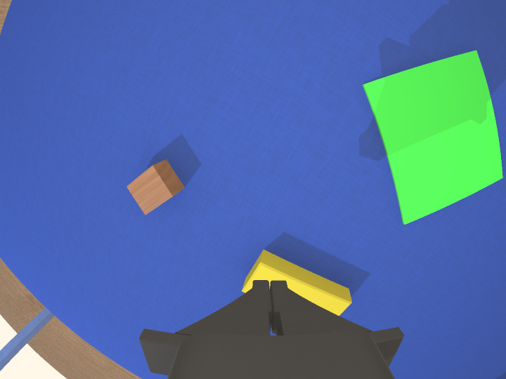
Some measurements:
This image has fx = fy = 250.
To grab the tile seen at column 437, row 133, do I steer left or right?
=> right
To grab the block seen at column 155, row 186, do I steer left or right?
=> left
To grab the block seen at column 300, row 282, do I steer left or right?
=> right
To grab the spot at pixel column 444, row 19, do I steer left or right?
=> right
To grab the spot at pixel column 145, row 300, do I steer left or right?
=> left
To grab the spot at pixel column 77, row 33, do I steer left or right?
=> left
